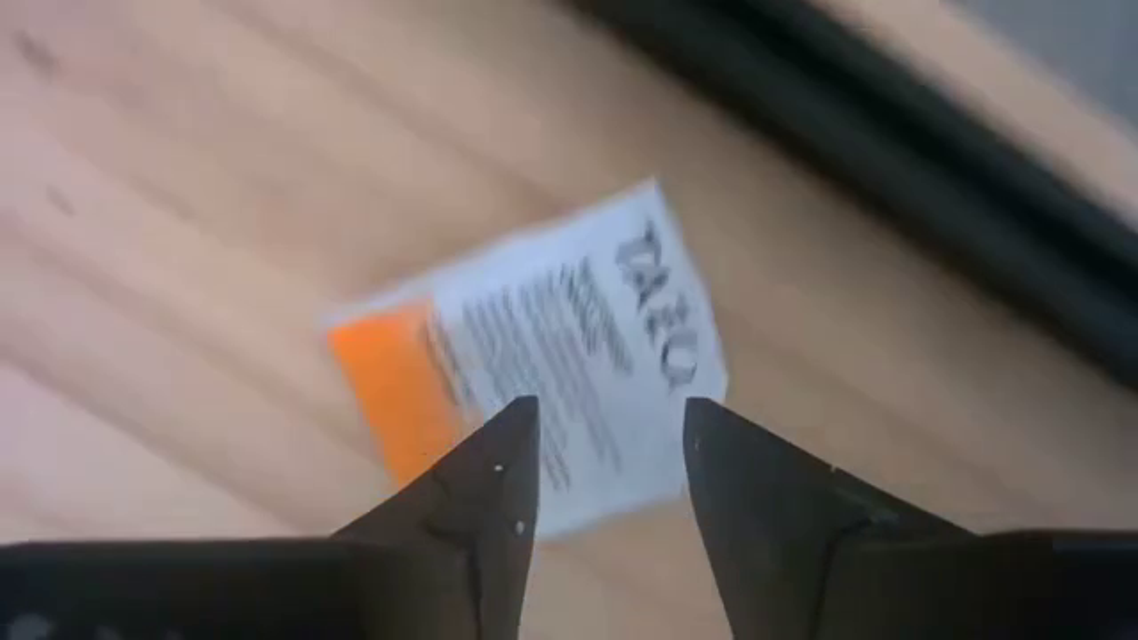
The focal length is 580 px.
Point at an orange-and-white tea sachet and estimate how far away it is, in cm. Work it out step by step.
Location: (536, 363)
Edge pixels: (385, 450), (713, 319)
Span in the image = √((713 - 385)² + (450 - 319)²) = 353 px
Actual span ≈ 8.0 cm
Depth = focal length · actual span / span in the image = 580 · 8.0 / 353 = 13.1 cm
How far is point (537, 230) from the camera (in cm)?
12.3
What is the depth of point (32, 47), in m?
0.117
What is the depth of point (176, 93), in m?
0.119
